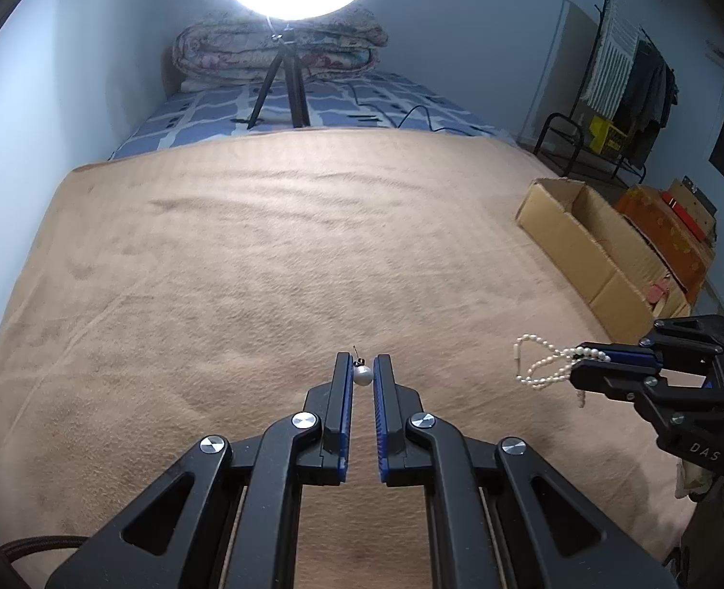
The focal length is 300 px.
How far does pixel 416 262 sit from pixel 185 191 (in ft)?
0.91

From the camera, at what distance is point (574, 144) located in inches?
52.56

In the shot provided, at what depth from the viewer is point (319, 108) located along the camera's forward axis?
0.59m

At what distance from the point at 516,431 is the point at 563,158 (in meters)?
2.48

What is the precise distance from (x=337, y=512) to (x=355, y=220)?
0.836 feet

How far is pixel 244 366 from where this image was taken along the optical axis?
181 millimetres

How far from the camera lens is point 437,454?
0.221ft

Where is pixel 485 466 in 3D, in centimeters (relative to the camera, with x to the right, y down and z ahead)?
(3.3, 4.6, 6.5)

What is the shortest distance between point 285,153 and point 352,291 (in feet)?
0.85

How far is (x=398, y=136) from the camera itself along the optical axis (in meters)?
0.47

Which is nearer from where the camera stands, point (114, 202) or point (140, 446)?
point (140, 446)

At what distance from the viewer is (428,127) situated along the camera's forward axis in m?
0.58

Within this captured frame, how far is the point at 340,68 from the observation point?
0.84 metres

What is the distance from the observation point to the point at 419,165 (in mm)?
403

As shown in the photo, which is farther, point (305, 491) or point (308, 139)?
point (308, 139)

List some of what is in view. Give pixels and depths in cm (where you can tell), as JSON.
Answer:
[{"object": "small pearl earring", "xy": [362, 376], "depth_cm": 11.9}, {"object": "necklace", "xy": [540, 364]}, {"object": "tan blanket", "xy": [264, 272], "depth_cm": 23.4}, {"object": "tripod", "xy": [296, 89], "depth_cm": 39.7}]

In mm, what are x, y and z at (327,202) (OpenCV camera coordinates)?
(-37, -98, 306)

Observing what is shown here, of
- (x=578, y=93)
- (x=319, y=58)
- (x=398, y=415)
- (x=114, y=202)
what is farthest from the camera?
(x=578, y=93)
